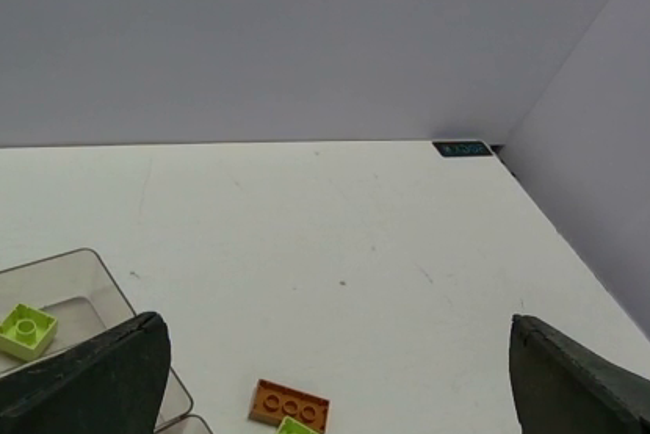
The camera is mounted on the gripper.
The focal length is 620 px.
Q: Is the gripper horizontally offset to the right of the orange brick seen at 288,406?
A: yes
Q: Will moving the gripper forward by 36 cm overshoot the orange brick seen at 288,406 at the fingertips?
A: yes
